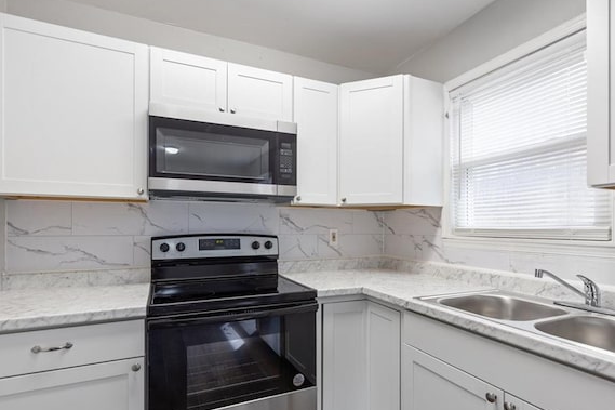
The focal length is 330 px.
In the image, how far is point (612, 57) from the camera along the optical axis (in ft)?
3.64

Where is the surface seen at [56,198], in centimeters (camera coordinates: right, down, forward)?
(-125, -3, 159)

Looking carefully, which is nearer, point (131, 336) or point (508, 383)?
point (508, 383)

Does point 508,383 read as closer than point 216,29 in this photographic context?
Yes

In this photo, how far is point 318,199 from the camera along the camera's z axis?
2.05 m

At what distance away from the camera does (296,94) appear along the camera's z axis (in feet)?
6.59

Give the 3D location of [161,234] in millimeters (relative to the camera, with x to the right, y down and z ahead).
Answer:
(-880, 177, 1931)

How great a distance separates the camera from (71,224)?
5.71 feet

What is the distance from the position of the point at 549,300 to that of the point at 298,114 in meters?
1.58

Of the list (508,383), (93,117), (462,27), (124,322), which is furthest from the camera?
(462,27)

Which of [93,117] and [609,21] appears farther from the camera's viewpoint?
[93,117]

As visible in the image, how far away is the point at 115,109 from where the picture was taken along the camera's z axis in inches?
61.5

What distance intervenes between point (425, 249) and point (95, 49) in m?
2.21

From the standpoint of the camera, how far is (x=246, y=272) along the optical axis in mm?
1985

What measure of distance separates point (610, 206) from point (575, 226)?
0.15 m

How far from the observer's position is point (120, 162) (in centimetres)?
157

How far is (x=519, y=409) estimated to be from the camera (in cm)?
104

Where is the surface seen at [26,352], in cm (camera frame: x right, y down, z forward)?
(-101, 53, 111)

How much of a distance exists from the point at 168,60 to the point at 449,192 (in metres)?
1.79

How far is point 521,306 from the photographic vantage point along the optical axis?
5.03ft

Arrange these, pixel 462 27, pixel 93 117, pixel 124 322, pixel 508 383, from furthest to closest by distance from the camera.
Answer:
pixel 462 27 → pixel 93 117 → pixel 124 322 → pixel 508 383

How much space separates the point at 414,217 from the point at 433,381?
1222mm

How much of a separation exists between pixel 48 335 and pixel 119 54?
1284 mm
